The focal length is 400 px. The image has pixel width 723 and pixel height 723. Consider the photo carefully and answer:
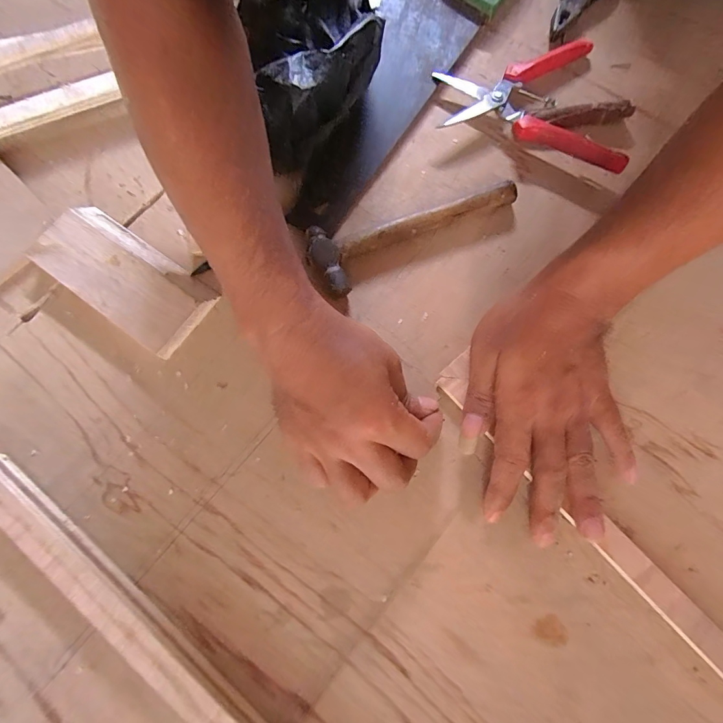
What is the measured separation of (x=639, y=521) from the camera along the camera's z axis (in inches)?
11.07

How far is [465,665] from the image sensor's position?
266 millimetres

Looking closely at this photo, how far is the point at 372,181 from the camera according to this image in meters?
0.364

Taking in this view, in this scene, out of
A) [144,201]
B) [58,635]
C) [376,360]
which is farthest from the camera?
[144,201]

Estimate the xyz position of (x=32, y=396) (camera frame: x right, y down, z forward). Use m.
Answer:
(-0.263, 0.028, 0.317)

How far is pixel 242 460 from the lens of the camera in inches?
12.11

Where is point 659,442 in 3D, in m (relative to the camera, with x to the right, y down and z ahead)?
(0.224, 0.061, 0.298)

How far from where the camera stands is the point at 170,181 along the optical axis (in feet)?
0.841

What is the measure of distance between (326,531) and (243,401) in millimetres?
119

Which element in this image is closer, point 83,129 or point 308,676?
point 308,676

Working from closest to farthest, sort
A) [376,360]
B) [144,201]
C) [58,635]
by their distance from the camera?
[376,360], [58,635], [144,201]

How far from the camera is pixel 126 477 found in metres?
0.308

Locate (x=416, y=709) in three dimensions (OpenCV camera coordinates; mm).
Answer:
(36, 229, 261)

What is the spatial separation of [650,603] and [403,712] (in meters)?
0.179

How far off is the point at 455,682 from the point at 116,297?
0.377 meters

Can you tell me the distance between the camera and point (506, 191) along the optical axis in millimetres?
340

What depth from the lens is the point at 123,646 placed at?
0.256 meters

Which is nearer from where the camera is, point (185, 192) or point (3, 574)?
point (185, 192)

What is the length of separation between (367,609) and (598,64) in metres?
0.530

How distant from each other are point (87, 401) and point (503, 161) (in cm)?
41.5

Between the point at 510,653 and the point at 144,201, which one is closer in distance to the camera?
the point at 510,653

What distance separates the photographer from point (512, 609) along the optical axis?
0.895 feet

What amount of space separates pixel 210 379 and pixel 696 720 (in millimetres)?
405
